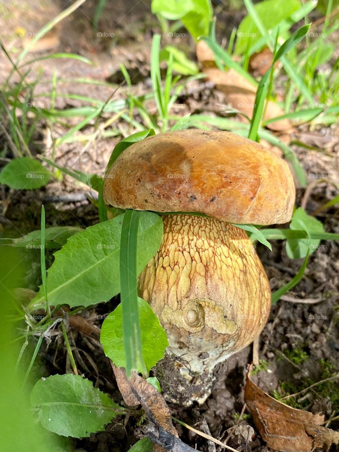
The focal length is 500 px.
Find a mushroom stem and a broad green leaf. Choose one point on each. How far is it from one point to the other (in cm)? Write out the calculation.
Mushroom stem: pixel (205, 296), depth ≈ 20.5 cm
Broad green leaf: pixel (96, 262), depth ≈ 21.3 cm
Difference across the image ≈ 4.8 cm
Depth difference = 21.3 − 20.5 = 0.8 cm
Distance = √(difference across the image² + depth difference²) = √(4.8² + 0.8²) = 4.9 cm
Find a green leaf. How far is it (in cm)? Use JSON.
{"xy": [131, 294], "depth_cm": 17.0}
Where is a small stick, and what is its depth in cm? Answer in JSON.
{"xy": [256, 350], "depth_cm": 25.4}
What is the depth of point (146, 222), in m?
0.211
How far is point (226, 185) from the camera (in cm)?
18.8
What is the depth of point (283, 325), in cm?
26.5
